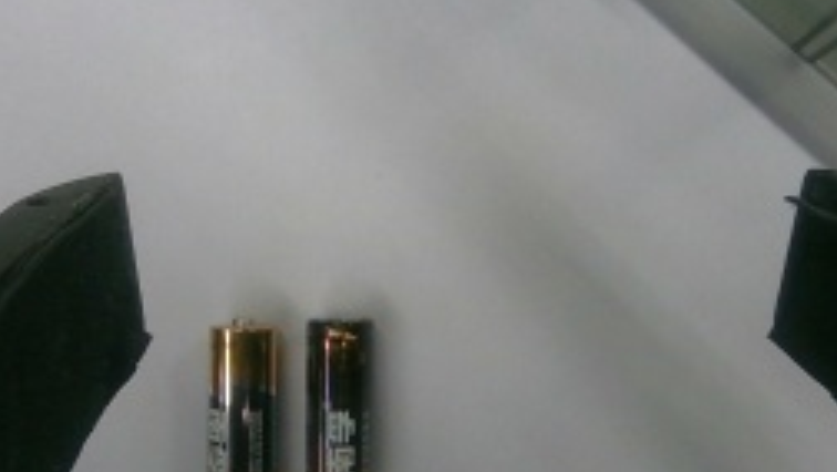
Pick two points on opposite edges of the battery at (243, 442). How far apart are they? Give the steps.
Actual span ≈ 1.4 cm
Edges: (207, 441), (273, 443)
Apparent span = √((273 − 207)² + (443 − 441)²) = 66 px
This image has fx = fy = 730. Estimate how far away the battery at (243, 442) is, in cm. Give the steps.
Depth = focal length × actual span ÷ apparent span = 730 × 1.4 ÷ 66 = 15.5 cm
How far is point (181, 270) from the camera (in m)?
0.165
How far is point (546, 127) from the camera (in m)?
0.157
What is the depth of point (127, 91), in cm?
16.9
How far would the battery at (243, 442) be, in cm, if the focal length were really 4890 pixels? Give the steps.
Depth = focal length × actual span ÷ apparent span = 4890 × 1.4 ÷ 66 = 103.7 cm
